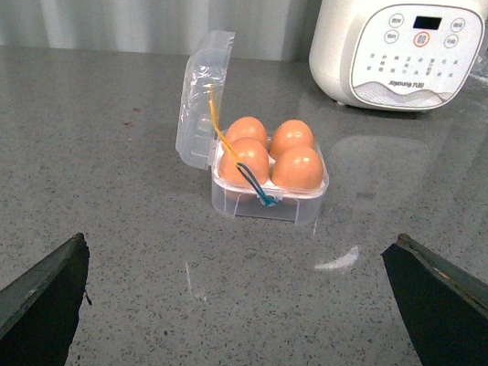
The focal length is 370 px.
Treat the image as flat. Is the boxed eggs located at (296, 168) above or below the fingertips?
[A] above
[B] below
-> A
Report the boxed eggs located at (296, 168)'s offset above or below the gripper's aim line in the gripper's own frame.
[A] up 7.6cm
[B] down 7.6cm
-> B
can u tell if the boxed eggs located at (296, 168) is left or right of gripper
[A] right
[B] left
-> A
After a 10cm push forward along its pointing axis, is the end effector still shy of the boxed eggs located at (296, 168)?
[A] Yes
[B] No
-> A
